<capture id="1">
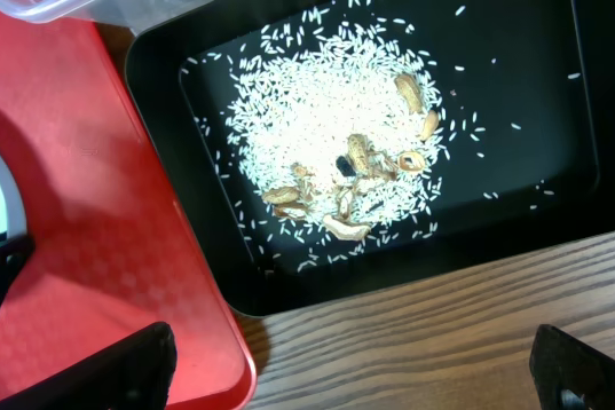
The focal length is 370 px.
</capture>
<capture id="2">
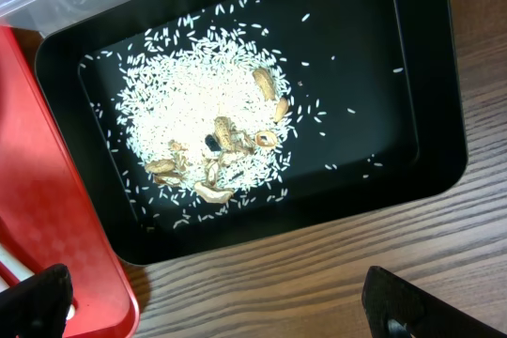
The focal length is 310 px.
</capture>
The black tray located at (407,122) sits 217 mm from the gripper's fingertips.
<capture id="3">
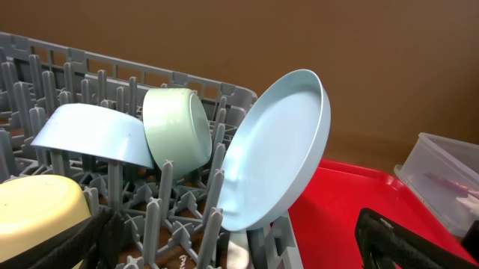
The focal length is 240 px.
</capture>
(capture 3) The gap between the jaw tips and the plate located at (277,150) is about 193 mm.
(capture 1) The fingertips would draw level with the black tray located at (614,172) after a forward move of 146 mm.
